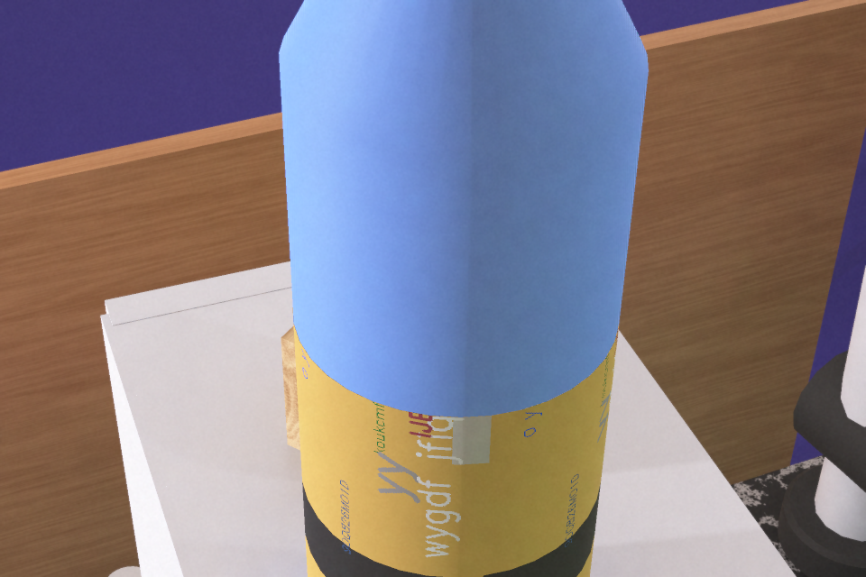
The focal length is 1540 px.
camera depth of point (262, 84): 282.4cm
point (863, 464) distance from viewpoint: 101.6cm
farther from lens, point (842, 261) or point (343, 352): point (842, 261)
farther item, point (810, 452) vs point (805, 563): point (810, 452)
